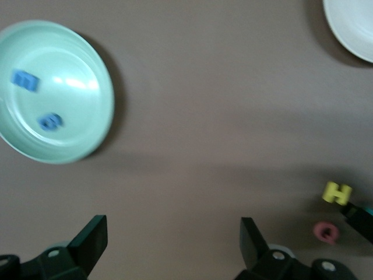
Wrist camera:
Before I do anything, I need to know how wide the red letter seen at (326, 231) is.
I'd say 4.0 cm.

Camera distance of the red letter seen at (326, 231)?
Roughly 36.2 cm.

